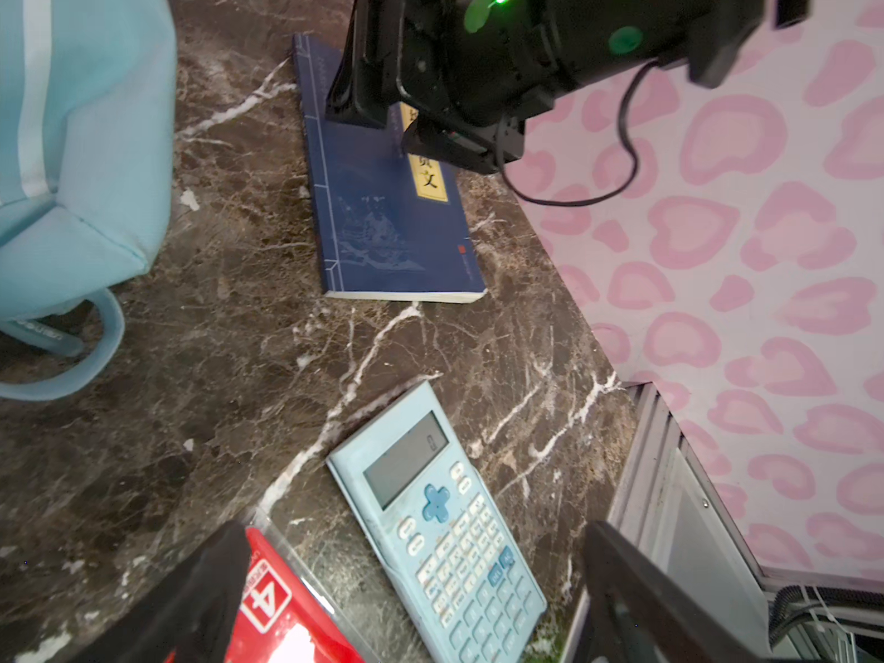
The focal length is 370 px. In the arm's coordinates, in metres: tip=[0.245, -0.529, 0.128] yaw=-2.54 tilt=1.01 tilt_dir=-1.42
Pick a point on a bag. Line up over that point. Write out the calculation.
Bag: pixel (33, 83)
Spot straight below the gripper: (270, 523)
Offset right in the picture ≈ -0.118 m
Offset up in the picture ≈ 0.139 m
Picture right, in the arm's axes = (cos(yaw), sin(yaw)) = (cos(-2.54), sin(-2.54)) = (-0.824, -0.566)
Picture up, in the arm's axes = (-sin(yaw), cos(yaw)) = (0.566, -0.824)
Move = offset right × picture right + offset up × picture up = -0.118 × (-0.824, -0.566) + 0.139 × (0.566, -0.824) = (0.176, -0.048) m
New position = tip + move = (0.245, -0.529) + (0.176, -0.048) = (0.421, -0.577) m
Distance to move = √(0.176² + (-0.048)²) = 0.182 m
Lined up to begin with (within 0.02 m)? 0.182 ≥ 0.02, so no
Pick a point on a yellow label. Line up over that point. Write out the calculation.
Yellow label: pixel (431, 190)
Spot straight below the gripper: (270, 523)
Offset right in the picture ≈ 0.093 m
Offset up in the picture ≈ 0.225 m
Picture right, in the arm's axes = (cos(yaw), sin(yaw)) = (cos(-2.54), sin(-2.54)) = (-0.824, -0.566)
Picture up, in the arm's axes = (-sin(yaw), cos(yaw)) = (0.566, -0.824)
Move = offset right × picture right + offset up × picture up = 0.093 × (-0.824, -0.566) + 0.225 × (0.566, -0.824) = (0.051, -0.238) m
New position = tip + move = (0.245, -0.529) + (0.051, -0.238) = (0.296, -0.767) m
Distance to move = √(0.051² + (-0.238)²) = 0.243 m
Lined up to begin with (within 0.02 m)? 0.243 ≥ 0.02, so no
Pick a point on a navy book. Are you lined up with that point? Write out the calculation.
Navy book: pixel (390, 220)
Spot straight below the gripper: (270, 523)
Offset right in the picture ≈ 0.055 m
Offset up in the picture ≈ 0.183 m
Picture right, in the arm's axes = (cos(yaw), sin(yaw)) = (cos(-2.54), sin(-2.54)) = (-0.824, -0.566)
Picture up, in the arm's axes = (-sin(yaw), cos(yaw)) = (0.566, -0.824)
Move = offset right × picture right + offset up × picture up = 0.055 × (-0.824, -0.566) + 0.183 × (0.566, -0.824) = (0.058, -0.182) m
New position = tip + move = (0.245, -0.529) + (0.058, -0.182) = (0.303, -0.711) m
Distance to move = √(0.058² + (-0.182)²) = 0.191 m
Lined up (within 0.02 m)? 0.191 ≥ 0.02, so no
